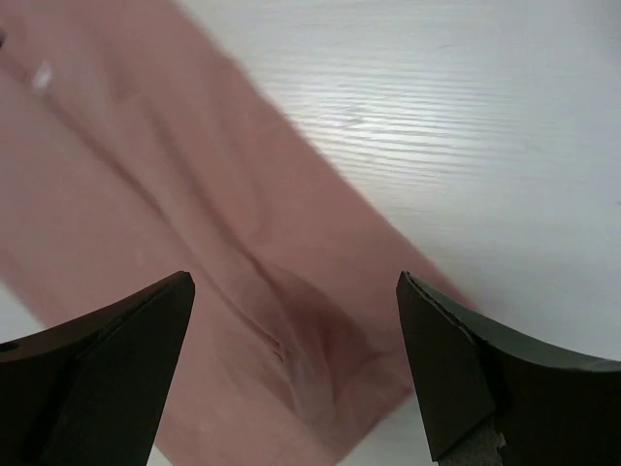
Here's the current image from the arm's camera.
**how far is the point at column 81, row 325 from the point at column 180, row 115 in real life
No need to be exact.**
17 cm

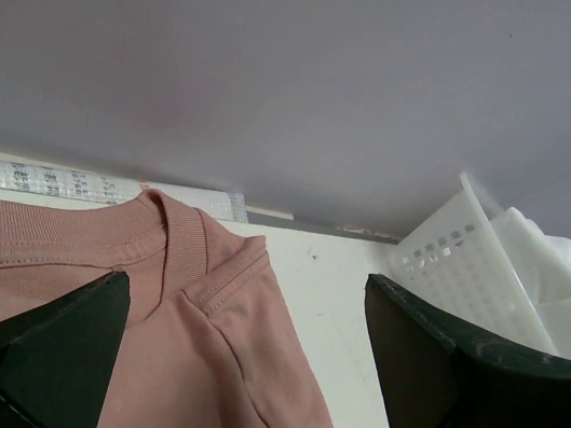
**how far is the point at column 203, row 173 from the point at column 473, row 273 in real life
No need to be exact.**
26 cm

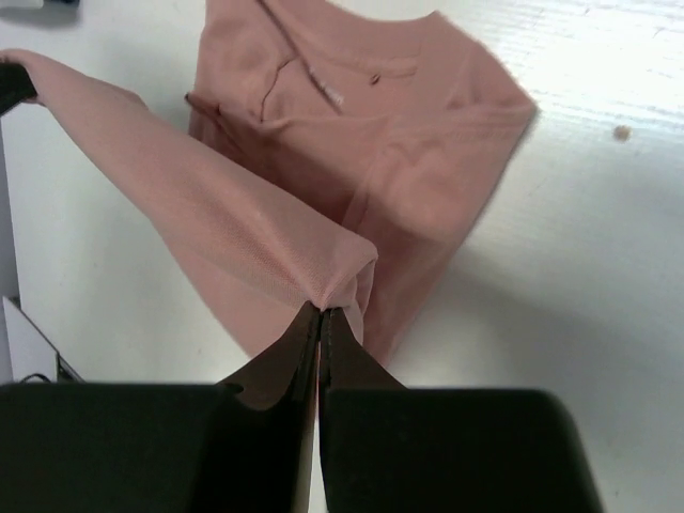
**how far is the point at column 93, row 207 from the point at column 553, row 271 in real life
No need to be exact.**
47 cm

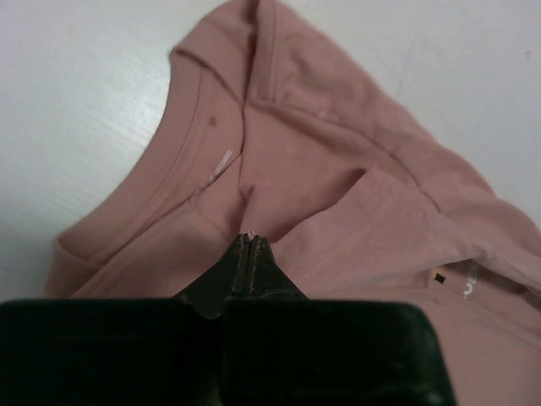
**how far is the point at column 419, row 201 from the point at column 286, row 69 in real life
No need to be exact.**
15 cm

